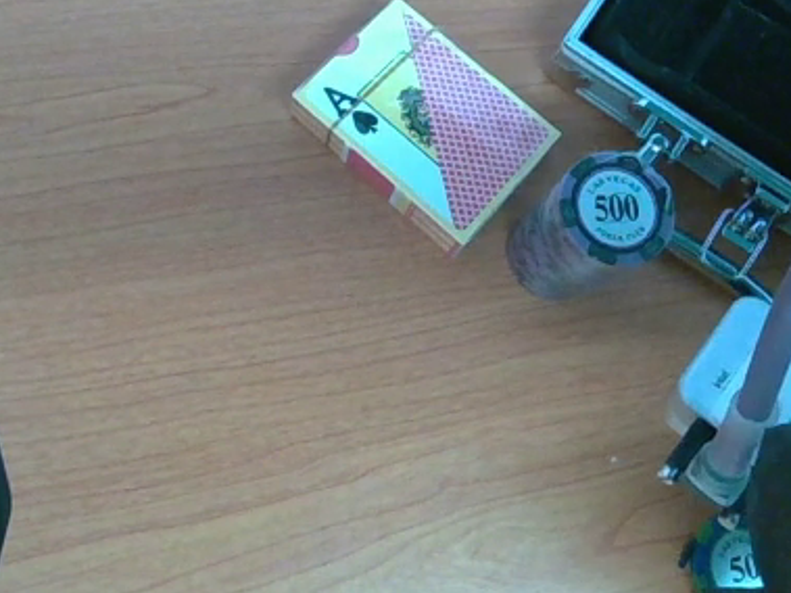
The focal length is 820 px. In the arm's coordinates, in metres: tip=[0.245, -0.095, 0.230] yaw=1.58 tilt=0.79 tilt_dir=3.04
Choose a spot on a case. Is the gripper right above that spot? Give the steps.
Case: at (766, 24)
Going straight down, the gripper lands at: (313, 473)
Gap right in the picture ≈ 0.198 m
Gap up in the picture ≈ 0.191 m
Picture right, in the arm's axes = (cos(yaw), sin(yaw)) = (cos(1.58), sin(1.58)) = (-0.009, 1.000)
Picture up, in the arm's axes = (-sin(yaw), cos(yaw)) = (-1.000, -0.009)
Move = gap right · picture right + gap up · picture up = 0.198 · (-0.009, 1.000) + 0.191 · (-1.000, -0.009) = (-0.193, 0.196) m
Goal = tip + move = (0.245, -0.095) + (-0.193, 0.196) = (0.052, 0.101) m
Distance to move = √((-0.193)² + 0.196²) = 0.275 m
Lined up (within 0.02 m)? 0.275 ≥ 0.02, so no
